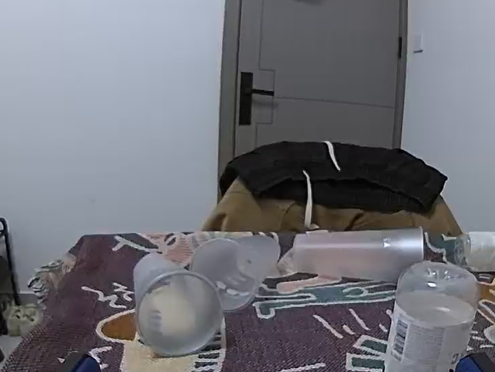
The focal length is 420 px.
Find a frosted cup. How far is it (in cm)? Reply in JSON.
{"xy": [178, 311], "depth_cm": 38.3}
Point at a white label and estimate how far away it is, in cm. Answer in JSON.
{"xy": [487, 251], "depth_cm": 61.6}
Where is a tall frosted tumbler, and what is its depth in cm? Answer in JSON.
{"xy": [357, 254], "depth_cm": 58.2}
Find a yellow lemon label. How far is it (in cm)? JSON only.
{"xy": [424, 352], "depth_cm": 26.8}
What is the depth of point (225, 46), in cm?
170.1
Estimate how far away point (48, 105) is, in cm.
161.4
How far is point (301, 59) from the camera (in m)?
1.787
